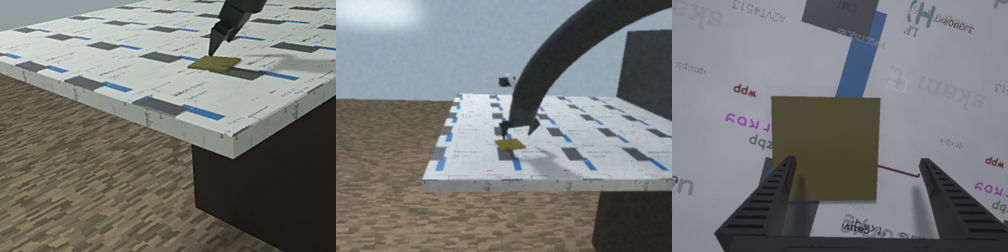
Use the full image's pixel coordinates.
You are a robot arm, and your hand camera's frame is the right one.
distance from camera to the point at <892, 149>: 15.1 cm.
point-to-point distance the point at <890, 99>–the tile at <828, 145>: 4.8 cm.
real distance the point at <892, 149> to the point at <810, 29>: 8.9 cm.
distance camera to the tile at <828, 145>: 14.4 cm.
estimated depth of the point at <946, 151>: 15.3 cm.
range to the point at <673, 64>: 13.6 cm.
